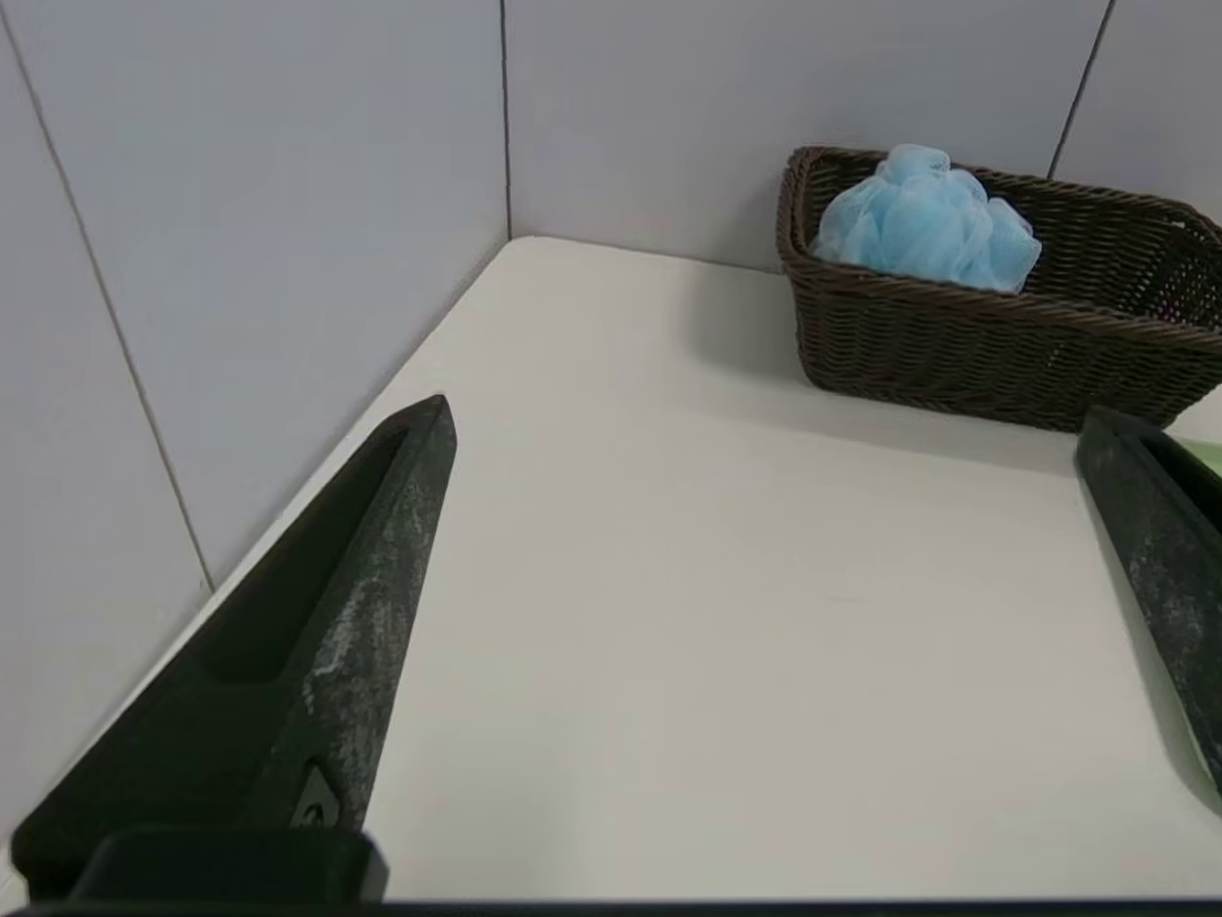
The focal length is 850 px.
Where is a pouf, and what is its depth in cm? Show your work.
Location: (927, 222)
Endpoints: (835, 196), (1034, 235)
Apparent size = √((1034 − 835)² + (235 − 196)²) = 203 px
Real size ≈ 11.9 cm
Distance = focal length × real size ÷ apparent size = 850 × 11.9 ÷ 203 = 49.8 cm
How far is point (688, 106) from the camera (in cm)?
60.7
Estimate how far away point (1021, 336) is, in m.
0.468
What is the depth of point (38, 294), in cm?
25.6
